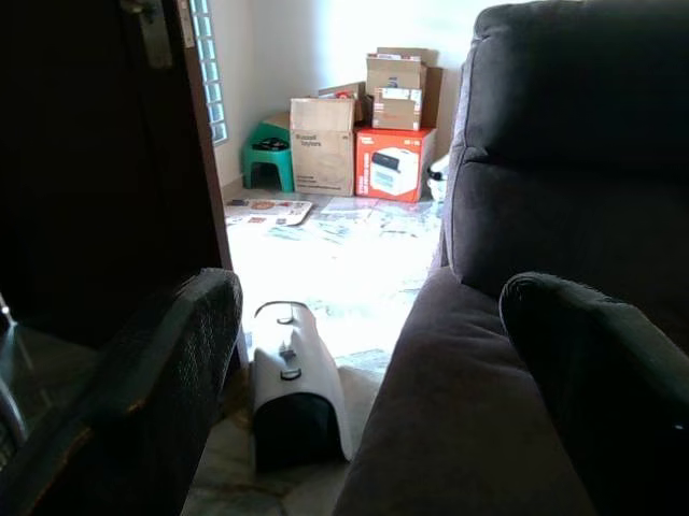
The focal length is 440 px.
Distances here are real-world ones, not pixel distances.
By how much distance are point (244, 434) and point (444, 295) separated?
72.8 centimetres

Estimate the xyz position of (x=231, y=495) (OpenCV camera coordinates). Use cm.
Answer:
(-25.9, 52.1, 94.0)

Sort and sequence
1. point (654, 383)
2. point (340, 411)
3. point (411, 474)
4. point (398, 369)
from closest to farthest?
point (654, 383) → point (411, 474) → point (398, 369) → point (340, 411)

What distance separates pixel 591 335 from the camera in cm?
7.1

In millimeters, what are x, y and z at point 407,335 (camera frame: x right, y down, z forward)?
(75, 104, 572)

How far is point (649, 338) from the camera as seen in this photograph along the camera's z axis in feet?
0.216

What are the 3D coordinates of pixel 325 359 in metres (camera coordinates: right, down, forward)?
(-0.059, 0.246, 1.036)

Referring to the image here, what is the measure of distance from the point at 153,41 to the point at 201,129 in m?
0.174

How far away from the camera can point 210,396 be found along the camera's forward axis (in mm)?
82

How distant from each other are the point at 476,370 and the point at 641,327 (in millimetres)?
438

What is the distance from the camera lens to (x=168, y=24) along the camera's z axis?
0.771 m

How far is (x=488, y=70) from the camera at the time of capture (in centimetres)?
58.4

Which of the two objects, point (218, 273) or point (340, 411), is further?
point (340, 411)

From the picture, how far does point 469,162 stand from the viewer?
0.634m

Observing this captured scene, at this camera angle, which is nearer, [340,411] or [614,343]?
[614,343]

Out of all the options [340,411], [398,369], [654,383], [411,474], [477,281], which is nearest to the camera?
[654,383]

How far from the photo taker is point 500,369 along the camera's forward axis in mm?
485

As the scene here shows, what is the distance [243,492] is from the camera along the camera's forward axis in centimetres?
94.4

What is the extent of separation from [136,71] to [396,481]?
86.1 cm

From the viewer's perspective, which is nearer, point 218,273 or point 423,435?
point 218,273

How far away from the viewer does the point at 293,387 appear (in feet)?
2.985

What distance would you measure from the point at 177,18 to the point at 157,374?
874 millimetres
